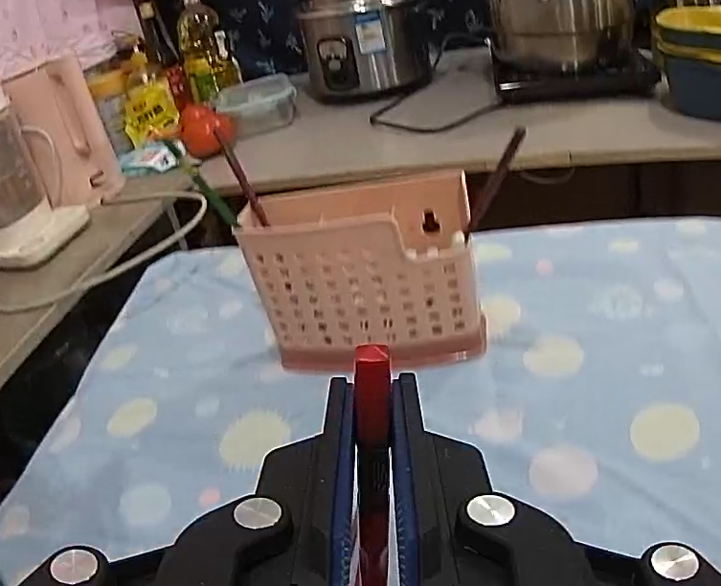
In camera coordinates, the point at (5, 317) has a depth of 62.0 cm.
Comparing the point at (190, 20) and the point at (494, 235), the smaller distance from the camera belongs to the point at (494, 235).
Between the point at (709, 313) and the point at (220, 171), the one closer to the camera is the point at (709, 313).
